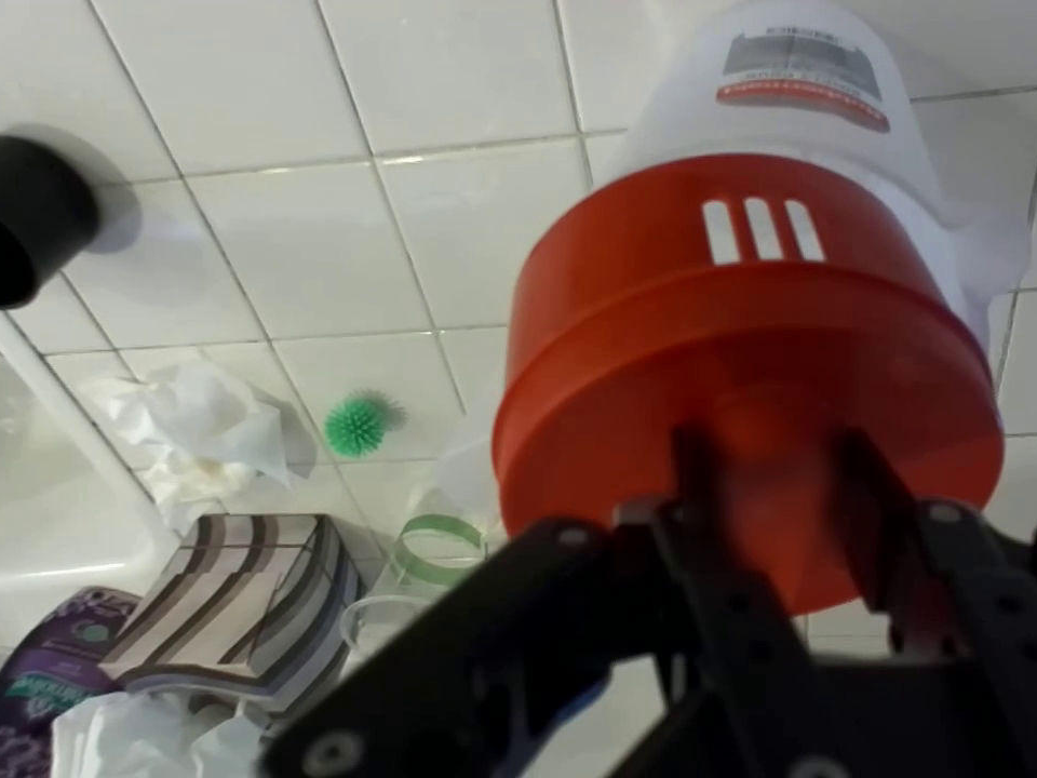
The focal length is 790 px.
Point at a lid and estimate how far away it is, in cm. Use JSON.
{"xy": [605, 312], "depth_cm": 15.2}
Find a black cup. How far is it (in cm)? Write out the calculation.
Location: (11, 222)
Edges: (19, 136), (19, 307)
Size in pixels = 307 - 136 = 171 px
Real size ≈ 9.1 cm
Distance from the camera = focal length * real size / size in pixels = 790 * 9.1 / 171 = 42.0 cm
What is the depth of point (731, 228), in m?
0.158
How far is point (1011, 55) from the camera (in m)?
0.358
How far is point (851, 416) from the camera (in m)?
0.158
